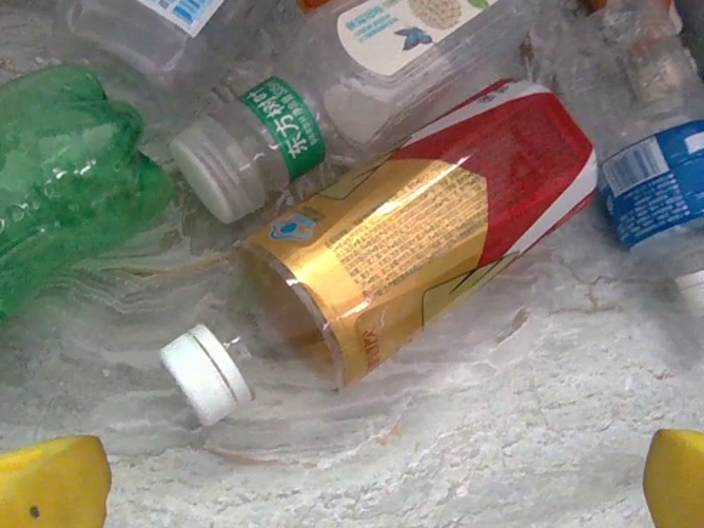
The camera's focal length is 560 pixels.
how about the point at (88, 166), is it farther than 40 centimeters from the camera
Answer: no
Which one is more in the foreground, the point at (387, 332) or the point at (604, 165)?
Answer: the point at (387, 332)
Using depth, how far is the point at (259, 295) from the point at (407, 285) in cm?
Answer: 6.0 centimeters
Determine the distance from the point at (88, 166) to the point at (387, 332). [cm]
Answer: 10.8 centimeters
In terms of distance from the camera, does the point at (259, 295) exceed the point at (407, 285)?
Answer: yes
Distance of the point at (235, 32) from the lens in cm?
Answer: 22.6 centimeters
